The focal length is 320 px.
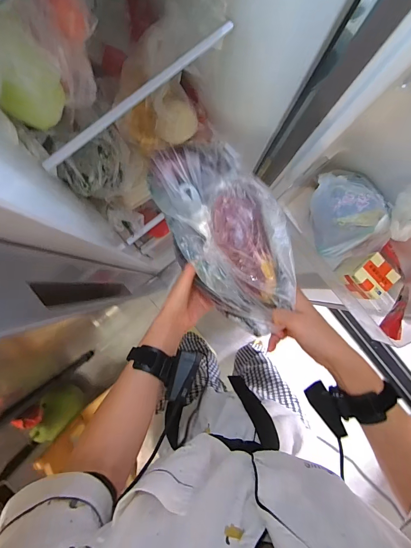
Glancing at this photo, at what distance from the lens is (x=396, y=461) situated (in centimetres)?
35.5

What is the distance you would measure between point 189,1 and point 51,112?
28.2 centimetres

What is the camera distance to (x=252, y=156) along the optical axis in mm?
790

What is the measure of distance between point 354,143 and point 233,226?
23.6cm

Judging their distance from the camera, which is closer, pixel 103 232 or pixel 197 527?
pixel 197 527

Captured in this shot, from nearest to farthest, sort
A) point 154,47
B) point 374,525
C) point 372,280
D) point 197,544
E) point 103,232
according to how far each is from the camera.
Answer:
point 197,544
point 374,525
point 372,280
point 154,47
point 103,232

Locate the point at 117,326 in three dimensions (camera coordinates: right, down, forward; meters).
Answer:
(-0.400, 0.238, 1.439)

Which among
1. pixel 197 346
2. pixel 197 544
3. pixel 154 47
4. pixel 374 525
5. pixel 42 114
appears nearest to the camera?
pixel 197 544

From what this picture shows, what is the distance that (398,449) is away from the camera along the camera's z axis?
354 mm

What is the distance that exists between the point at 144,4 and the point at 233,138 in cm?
34.1

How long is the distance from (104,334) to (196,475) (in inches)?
47.06

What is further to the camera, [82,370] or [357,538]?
[82,370]

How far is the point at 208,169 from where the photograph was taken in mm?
520

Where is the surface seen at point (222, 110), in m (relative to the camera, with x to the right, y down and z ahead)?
(0.044, -0.420, 0.812)

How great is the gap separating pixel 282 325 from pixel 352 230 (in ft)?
0.645

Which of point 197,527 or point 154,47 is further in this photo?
point 154,47

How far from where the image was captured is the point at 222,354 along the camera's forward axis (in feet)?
4.880

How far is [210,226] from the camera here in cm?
43.9

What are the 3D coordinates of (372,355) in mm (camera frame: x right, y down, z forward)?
(807, 396, 1531)

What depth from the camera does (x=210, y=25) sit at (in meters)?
0.502

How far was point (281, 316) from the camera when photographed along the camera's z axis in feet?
1.367

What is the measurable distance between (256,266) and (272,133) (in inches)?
14.05

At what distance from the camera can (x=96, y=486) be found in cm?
31.9
